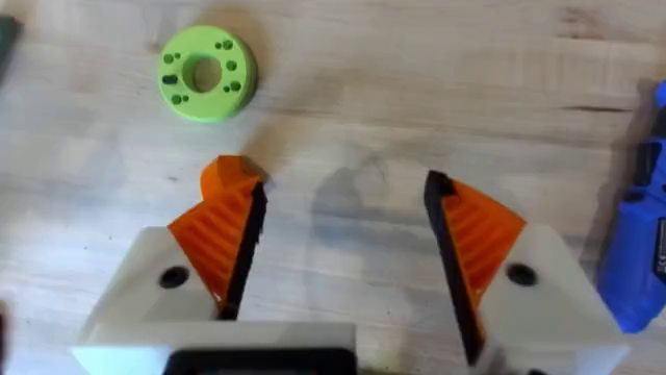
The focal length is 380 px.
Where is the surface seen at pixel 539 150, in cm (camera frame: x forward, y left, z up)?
(34.9, -18.5, 2.9)

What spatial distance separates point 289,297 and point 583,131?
1.027 feet

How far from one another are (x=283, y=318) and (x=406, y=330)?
118 millimetres

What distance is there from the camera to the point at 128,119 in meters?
0.393

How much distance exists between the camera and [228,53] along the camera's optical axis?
0.357 m

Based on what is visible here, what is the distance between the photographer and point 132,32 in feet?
1.299

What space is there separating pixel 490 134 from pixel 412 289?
161 mm

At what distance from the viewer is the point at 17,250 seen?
402 millimetres

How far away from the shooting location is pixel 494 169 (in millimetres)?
353

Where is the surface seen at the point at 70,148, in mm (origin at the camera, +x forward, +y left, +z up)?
(399, 280, 36)

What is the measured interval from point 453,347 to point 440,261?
0.261ft

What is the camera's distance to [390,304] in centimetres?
36.0

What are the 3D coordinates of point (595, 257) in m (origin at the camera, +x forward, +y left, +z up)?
(0.341, -0.231, -0.068)

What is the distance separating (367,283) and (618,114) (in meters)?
0.275

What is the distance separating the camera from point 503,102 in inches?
13.92

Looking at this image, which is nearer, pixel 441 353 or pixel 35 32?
pixel 441 353

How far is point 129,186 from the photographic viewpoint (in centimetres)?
39.0

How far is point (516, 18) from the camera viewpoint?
35.5cm

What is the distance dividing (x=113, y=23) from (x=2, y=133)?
0.170m

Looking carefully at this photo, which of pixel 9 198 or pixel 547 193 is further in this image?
pixel 9 198
